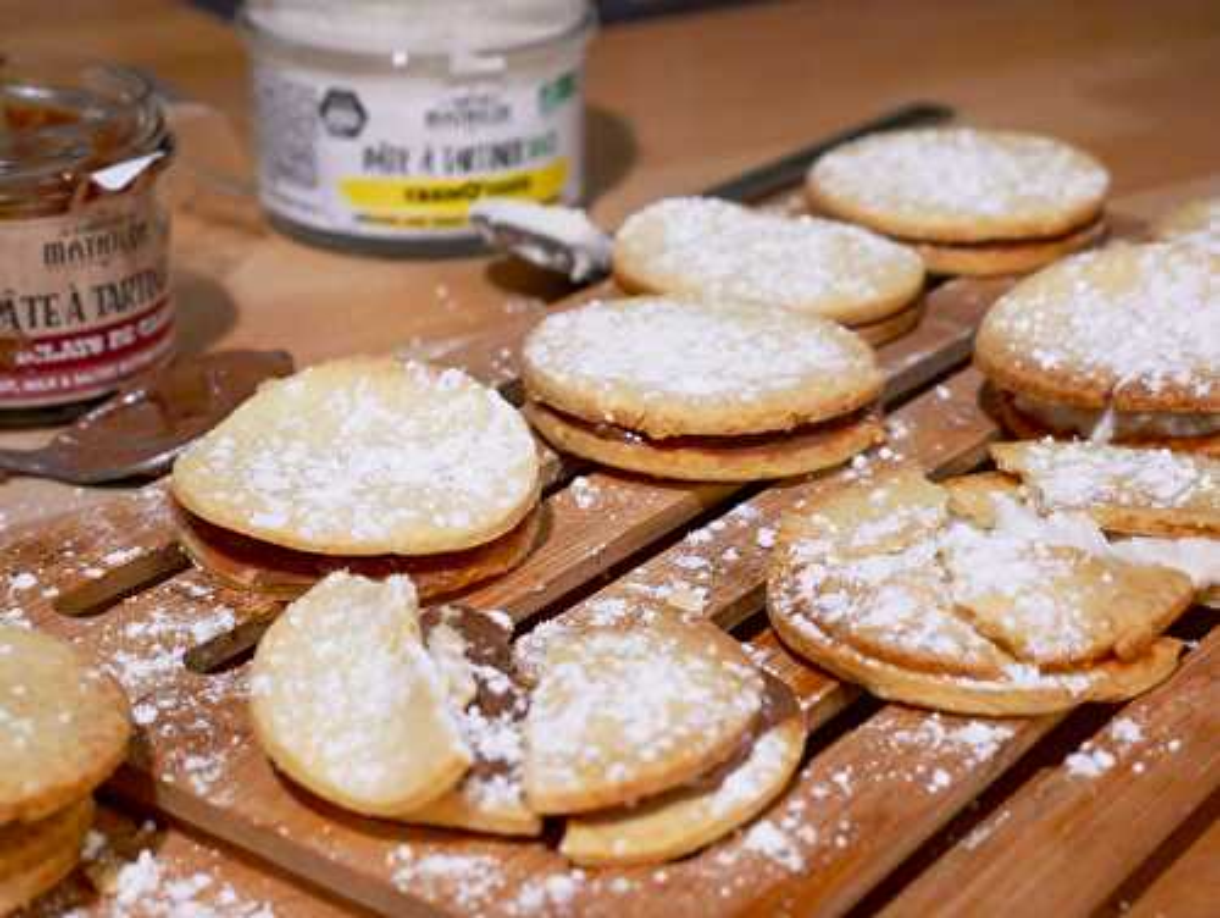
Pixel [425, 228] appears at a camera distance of 25.9 in.
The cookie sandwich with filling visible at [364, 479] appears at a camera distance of 19.6 in.
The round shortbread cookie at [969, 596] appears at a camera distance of 18.4 in.
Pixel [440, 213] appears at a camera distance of 25.8 in.
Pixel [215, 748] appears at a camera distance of 18.0 in.
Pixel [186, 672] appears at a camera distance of 18.7 in.
